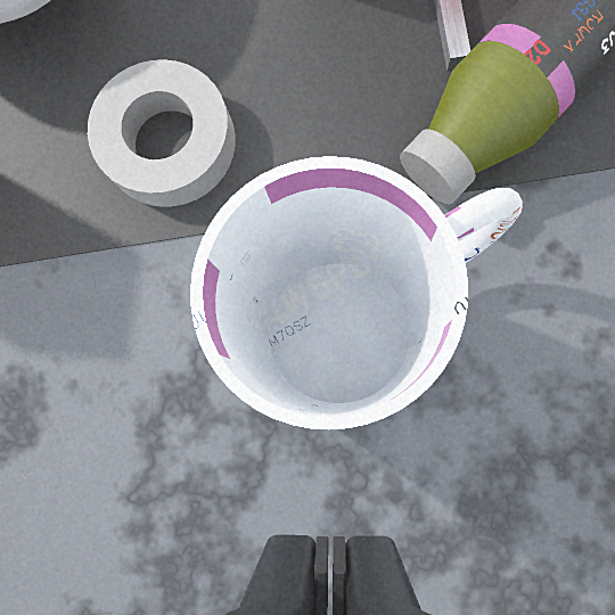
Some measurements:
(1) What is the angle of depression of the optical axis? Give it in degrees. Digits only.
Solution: 79
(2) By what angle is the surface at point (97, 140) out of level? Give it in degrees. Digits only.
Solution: 0
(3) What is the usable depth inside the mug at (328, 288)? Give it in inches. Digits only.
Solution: 3.8
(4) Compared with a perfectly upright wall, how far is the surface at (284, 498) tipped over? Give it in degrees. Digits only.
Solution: 90
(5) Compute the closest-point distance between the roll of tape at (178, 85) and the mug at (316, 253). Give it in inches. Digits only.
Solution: 2.1
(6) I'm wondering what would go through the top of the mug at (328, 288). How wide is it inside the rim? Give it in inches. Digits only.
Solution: 2.9
